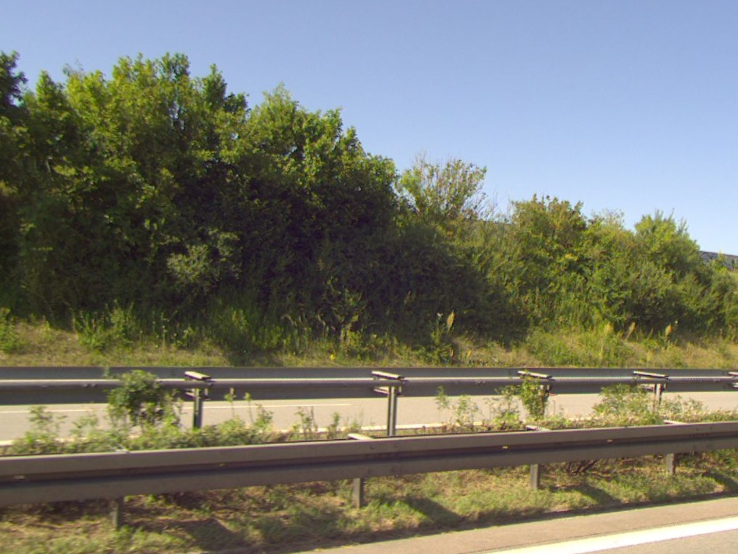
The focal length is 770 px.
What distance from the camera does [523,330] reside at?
98.6ft

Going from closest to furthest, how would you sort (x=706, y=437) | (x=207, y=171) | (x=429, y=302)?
(x=706, y=437), (x=207, y=171), (x=429, y=302)

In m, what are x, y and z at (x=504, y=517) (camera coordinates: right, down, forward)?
(1.23, 2.09, 6.79)

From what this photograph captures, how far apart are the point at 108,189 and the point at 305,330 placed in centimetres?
720

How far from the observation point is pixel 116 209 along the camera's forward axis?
899 inches

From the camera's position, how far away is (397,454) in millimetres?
6235

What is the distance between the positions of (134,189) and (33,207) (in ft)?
9.89

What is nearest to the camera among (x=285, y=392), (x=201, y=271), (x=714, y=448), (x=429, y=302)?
(x=285, y=392)

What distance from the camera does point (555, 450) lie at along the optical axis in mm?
7065

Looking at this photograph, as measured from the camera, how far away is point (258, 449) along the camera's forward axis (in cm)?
557

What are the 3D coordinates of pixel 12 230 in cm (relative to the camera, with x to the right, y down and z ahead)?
(-1015, -123, 2222)

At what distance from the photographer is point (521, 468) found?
25.5 feet

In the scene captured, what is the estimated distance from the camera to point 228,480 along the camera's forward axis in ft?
17.9

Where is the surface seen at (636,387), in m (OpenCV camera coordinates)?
(3.31, 1.32, 9.41)

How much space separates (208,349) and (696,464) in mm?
16122

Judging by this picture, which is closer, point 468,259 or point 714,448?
point 714,448

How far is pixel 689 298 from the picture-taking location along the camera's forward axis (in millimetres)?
36960

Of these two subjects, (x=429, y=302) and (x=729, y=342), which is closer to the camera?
(x=429, y=302)

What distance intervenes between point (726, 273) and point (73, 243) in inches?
1255

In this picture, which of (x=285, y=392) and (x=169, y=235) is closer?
(x=285, y=392)

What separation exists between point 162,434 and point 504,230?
30459 millimetres

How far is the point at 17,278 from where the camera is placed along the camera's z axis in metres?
22.1

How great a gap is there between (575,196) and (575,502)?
3050cm
